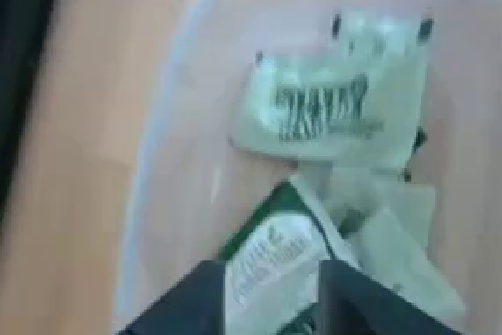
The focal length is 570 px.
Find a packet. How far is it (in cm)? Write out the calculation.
Pixel: (272, 253)
Opposite edges: (235, 235), (306, 310)
Apparent span = sqrt((306 - 235)^2 + (310 - 235)^2) = 103 px
Real span ≈ 3.5 cm
Depth = focal length * real span / apparent span = 570 * 3.5 / 103 = 19.4 cm
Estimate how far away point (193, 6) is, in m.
0.227
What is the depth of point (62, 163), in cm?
22.3
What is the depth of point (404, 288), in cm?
17.7
